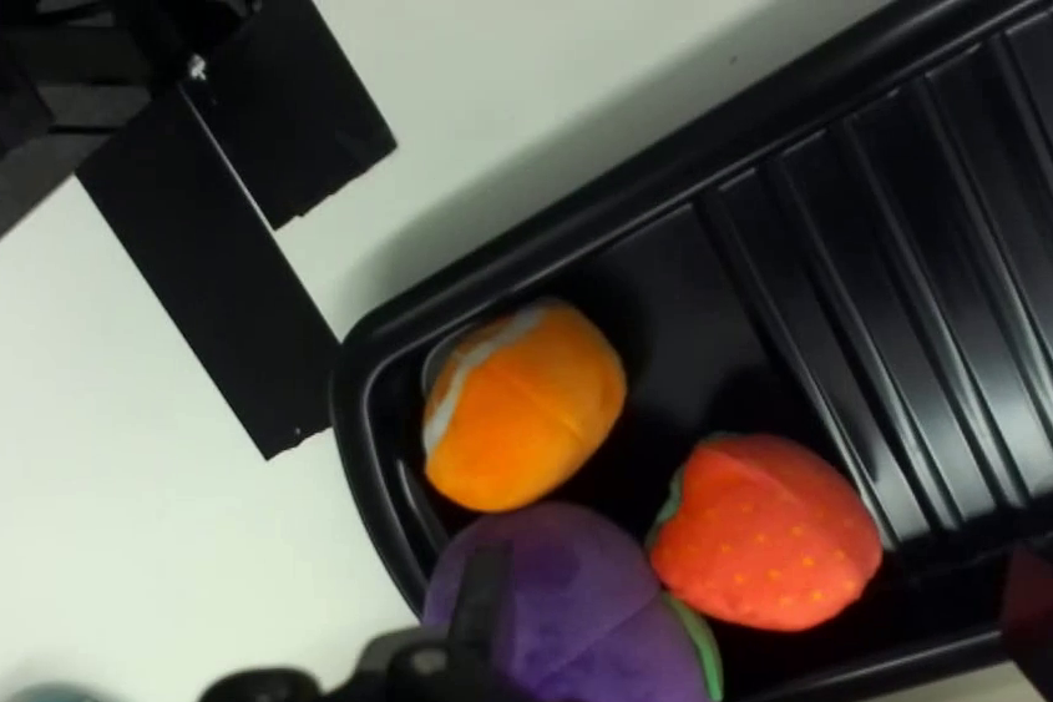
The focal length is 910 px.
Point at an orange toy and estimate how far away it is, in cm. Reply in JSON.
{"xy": [765, 544], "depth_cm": 22.0}
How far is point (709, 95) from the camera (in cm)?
22.5
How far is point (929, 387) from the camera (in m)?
0.234
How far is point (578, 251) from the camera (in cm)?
22.0
